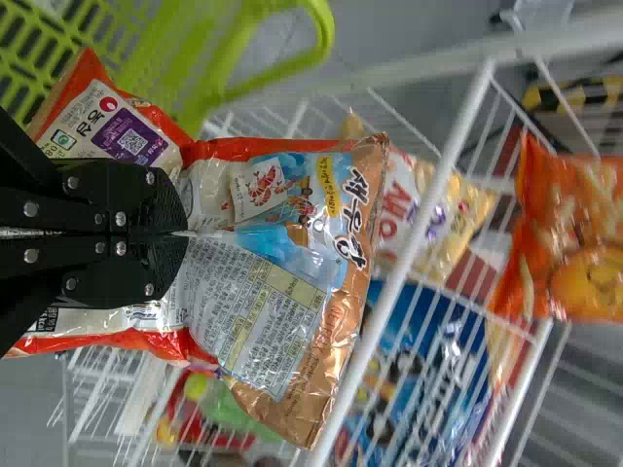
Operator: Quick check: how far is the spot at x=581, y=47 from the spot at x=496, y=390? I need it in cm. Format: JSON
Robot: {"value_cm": 34.3}
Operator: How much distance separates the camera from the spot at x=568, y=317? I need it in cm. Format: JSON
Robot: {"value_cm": 34.5}
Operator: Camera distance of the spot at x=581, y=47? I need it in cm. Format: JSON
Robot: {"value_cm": 24.6}
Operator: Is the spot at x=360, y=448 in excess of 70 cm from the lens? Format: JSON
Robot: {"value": false}
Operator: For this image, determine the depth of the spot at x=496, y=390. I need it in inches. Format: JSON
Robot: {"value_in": 16.5}
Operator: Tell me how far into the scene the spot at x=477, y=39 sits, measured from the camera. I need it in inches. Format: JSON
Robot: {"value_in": 63.9}
